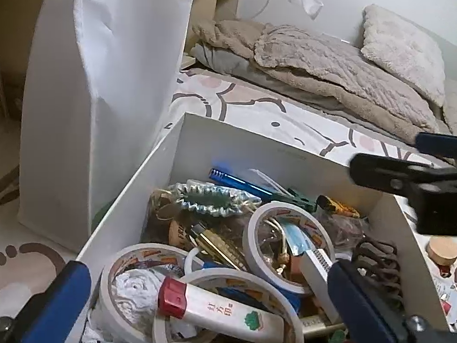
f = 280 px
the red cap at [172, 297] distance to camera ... 6 in.
